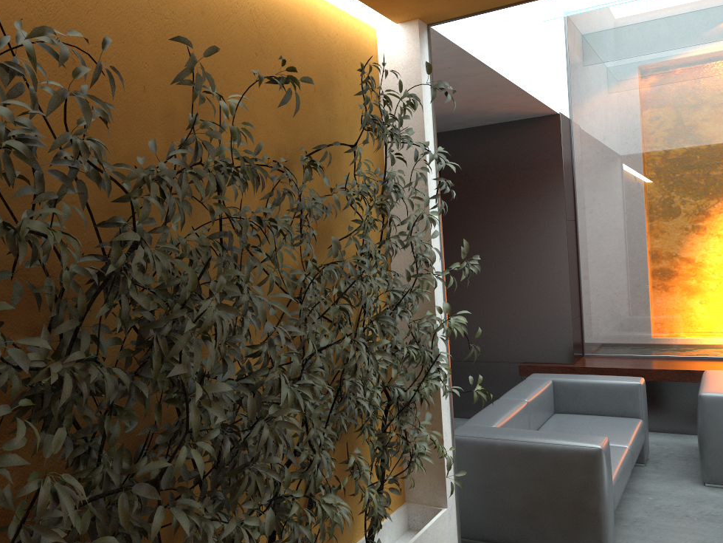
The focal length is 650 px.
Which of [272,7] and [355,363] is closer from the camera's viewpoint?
[355,363]

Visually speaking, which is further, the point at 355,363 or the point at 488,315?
the point at 488,315

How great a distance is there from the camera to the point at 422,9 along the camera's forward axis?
330 cm

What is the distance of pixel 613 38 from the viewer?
6367mm

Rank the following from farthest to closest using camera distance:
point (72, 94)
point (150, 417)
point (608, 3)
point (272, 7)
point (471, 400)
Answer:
point (471, 400)
point (608, 3)
point (272, 7)
point (150, 417)
point (72, 94)

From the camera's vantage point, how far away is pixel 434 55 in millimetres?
4112

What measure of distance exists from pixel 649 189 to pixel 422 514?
4227 millimetres

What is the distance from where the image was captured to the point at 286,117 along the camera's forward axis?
110 inches

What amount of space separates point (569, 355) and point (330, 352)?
4584 mm

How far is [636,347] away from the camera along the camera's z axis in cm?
642

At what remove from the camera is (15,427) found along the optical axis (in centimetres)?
171

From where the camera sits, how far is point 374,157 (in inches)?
137

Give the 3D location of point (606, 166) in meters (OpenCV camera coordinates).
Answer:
(2.43, -1.04, 6.46)

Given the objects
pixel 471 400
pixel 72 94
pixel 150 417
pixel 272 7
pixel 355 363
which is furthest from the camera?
pixel 471 400

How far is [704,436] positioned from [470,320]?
261 cm

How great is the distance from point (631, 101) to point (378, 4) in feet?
13.2

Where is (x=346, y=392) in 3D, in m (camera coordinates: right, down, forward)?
(-0.05, 0.40, 2.15)

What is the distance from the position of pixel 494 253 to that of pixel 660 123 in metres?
1.99

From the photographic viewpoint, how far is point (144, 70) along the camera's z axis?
6.99 feet

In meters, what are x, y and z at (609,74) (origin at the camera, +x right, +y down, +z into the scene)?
(2.44, -1.94, 6.40)

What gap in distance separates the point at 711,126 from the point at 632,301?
1766 mm

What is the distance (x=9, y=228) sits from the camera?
4.58ft

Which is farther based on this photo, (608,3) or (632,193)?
(632,193)
